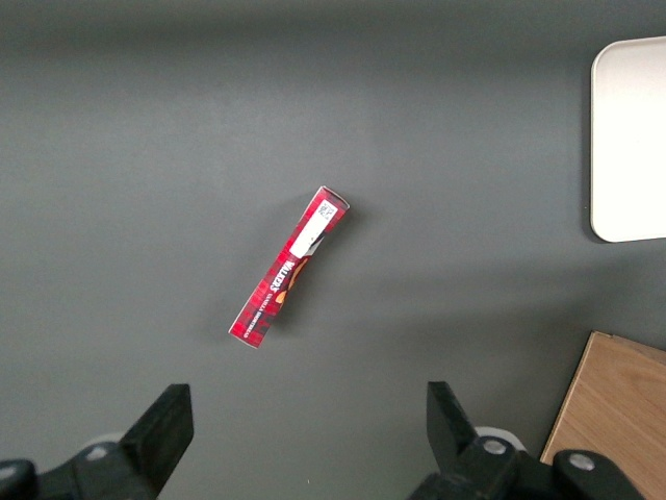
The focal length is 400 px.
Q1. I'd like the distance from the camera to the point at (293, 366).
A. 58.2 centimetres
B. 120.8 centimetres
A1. A.

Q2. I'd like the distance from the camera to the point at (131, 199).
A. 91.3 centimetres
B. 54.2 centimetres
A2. B.

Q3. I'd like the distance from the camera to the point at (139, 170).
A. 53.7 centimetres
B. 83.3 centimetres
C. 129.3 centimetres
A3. A.

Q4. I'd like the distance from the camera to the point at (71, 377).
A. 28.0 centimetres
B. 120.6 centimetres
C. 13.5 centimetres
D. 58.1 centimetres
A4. D.

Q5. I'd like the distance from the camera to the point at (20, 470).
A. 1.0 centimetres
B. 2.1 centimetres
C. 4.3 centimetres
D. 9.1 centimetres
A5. D.

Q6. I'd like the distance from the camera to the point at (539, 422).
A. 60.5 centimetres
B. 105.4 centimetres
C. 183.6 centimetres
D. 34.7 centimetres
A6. A.

